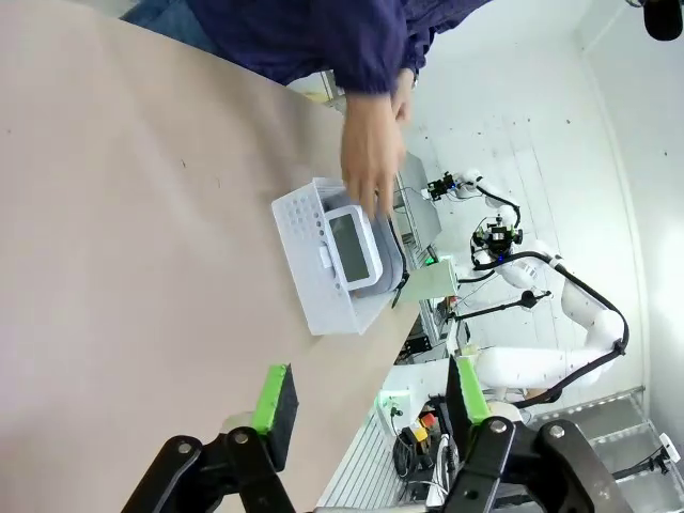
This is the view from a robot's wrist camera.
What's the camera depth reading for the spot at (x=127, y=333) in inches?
~10.4 inches

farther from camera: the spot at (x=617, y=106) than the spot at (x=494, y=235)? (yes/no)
yes

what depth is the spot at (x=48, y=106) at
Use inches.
~8.8 inches

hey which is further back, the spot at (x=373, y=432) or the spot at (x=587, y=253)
the spot at (x=587, y=253)

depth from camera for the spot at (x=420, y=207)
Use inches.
~86.8 inches

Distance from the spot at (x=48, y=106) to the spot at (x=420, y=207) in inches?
~83.0 inches

